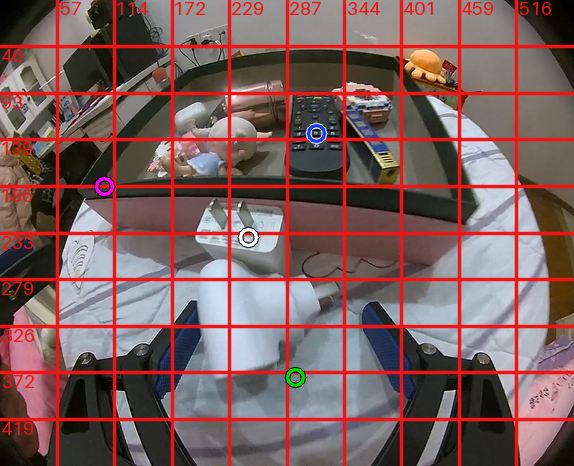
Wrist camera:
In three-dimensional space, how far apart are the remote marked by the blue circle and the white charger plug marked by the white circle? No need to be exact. 108 mm
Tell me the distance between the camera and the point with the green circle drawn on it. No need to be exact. 101 mm
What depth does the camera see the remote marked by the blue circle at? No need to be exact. 151 mm
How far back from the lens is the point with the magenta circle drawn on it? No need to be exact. 116 mm
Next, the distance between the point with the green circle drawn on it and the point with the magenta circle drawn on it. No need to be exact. 174 mm
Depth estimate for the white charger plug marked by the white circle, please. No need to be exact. 94 mm
